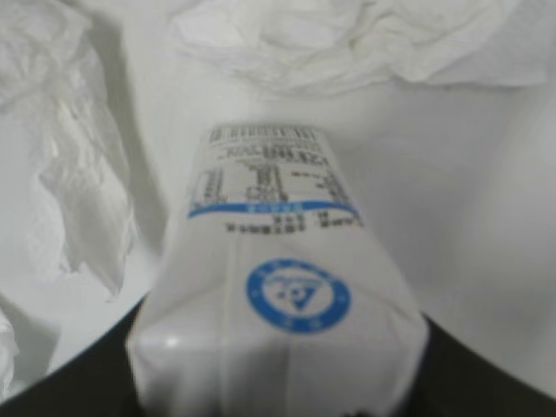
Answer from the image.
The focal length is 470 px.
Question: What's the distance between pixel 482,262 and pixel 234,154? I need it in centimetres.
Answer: approx 10.1 centimetres

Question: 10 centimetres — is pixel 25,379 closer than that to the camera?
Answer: no

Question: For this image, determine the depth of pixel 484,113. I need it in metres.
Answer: 0.144 metres.

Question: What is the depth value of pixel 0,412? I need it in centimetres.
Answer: 6.2 centimetres or so.

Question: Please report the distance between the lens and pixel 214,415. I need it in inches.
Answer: 2.6 inches from the camera.

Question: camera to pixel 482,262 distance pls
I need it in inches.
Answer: That's 6.5 inches.

